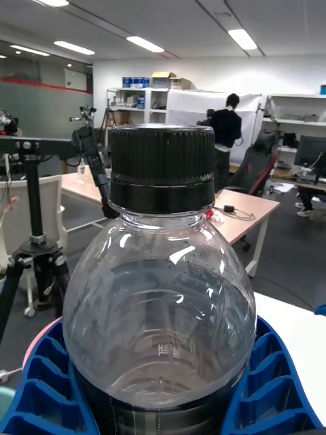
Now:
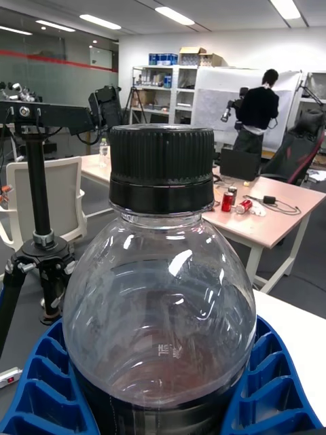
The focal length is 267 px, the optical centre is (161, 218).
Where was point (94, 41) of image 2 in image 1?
[69, 65]
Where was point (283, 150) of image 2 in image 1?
[245, 165]
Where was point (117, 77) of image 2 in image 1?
[92, 99]
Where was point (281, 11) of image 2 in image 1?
[240, 43]
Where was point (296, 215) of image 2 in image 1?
[250, 220]
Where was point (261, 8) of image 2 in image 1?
[222, 40]
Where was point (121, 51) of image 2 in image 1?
[95, 75]
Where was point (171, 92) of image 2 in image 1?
[144, 112]
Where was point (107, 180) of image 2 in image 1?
[86, 195]
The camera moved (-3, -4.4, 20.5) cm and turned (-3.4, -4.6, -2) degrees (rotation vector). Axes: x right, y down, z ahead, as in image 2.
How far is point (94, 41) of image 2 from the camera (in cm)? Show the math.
Match in image 1: (69, 65)
Lens distortion: small
Corrected for the turn = (69, 65) rotated by (3.4, 4.6, 2) degrees = (95, 44)
Parallax in y = 44 − 41 = 3 px, too small to triangulate
Depth ≈ 663.7 cm
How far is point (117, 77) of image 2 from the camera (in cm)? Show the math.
Match in image 1: (92, 99)
Lens distortion: small
Corrected for the turn = (92, 99) rotated by (3.4, 4.6, 2) degrees = (117, 80)
Parallax in y = 80 − 77 = 3 px, too small to triangulate
Depth ≈ 727.3 cm
